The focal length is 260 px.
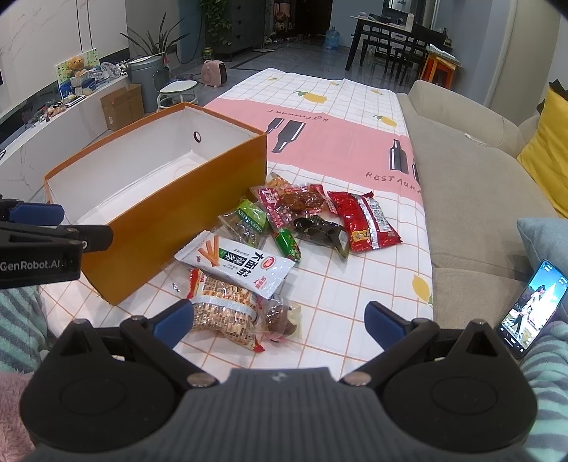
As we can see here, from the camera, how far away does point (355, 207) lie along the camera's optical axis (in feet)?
1.300

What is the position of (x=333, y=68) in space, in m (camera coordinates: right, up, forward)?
(0.633, 2.071, 2.688)

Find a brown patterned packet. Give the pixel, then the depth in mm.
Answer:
(224, 309), 256 mm

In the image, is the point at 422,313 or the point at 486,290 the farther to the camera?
the point at 486,290

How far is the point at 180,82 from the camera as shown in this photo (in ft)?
4.948

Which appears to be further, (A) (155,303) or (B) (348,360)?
(A) (155,303)

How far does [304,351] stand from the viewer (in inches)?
10.94

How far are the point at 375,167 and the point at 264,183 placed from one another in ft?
0.836

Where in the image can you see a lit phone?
[529,309]

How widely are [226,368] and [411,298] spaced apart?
0.251 metres

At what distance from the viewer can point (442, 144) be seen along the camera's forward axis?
0.650m

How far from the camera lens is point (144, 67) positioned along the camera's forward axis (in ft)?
4.317

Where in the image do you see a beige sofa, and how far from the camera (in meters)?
(462, 185), 0.521 meters

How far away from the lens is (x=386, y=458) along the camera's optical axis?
31mm

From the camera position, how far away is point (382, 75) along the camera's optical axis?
2.789 m

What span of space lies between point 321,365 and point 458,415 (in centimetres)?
25.1

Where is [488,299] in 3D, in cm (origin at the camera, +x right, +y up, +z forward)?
(34.2, -9.6, 33.2)

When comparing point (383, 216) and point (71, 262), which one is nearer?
point (71, 262)

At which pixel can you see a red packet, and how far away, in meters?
(369, 220), 0.381 meters

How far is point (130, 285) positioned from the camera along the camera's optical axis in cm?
29.5

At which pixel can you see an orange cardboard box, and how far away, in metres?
(167, 217), 0.290 metres

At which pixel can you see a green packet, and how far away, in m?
[249, 220], 0.345 m

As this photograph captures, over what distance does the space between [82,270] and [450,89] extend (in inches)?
123.41
